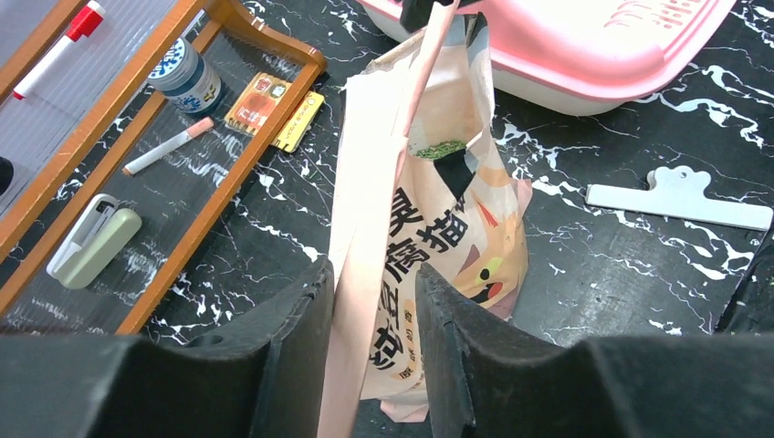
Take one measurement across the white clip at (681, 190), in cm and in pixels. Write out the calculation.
True span ~ 4.7 cm
Endpoints: (677, 217), (685, 166)
Span in pixels = sqrt((685 - 677)**2 + (217 - 166)**2) = 52 px
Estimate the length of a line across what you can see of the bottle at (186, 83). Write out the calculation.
True span ~ 6.2 cm
Endpoints: (170, 102), (206, 62)
Span in pixels = sqrt((206 - 170)**2 + (102 - 62)**2) = 54 px
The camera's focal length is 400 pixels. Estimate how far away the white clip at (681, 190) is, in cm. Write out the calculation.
Depth = focal length * true span / span in pixels = 400 * 4.7 / 52 = 36.2 cm
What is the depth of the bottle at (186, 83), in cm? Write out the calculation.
Depth = focal length * true span / span in pixels = 400 * 6.2 / 54 = 45.9 cm
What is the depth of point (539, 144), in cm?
41.0
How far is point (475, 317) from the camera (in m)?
0.091
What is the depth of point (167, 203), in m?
0.476
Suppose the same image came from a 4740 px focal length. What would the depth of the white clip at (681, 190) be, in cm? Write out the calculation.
Depth = focal length * true span / span in pixels = 4740 * 4.7 / 52 = 428.4 cm
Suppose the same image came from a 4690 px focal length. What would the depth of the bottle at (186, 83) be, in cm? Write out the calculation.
Depth = focal length * true span / span in pixels = 4690 * 6.2 / 54 = 538.5 cm
